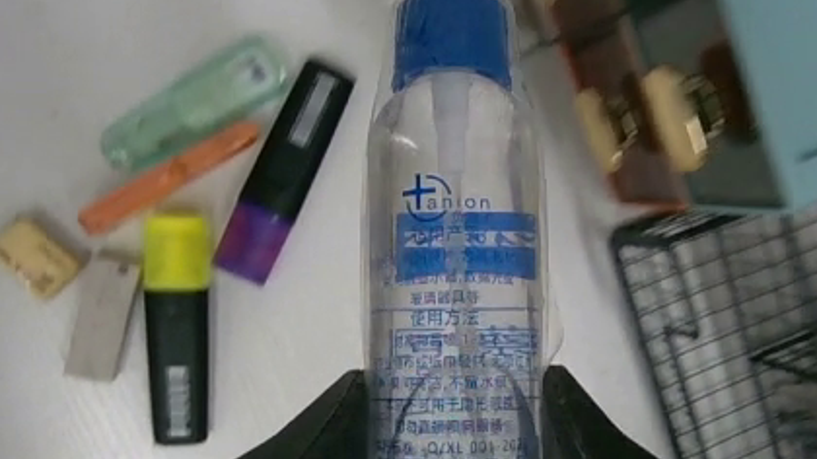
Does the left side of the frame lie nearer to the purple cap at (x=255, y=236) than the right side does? yes
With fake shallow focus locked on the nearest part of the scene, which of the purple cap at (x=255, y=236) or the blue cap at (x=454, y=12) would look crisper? the blue cap
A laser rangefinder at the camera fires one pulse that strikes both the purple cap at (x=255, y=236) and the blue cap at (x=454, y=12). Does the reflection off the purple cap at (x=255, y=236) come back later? yes
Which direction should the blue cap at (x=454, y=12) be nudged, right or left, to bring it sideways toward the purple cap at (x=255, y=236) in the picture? left
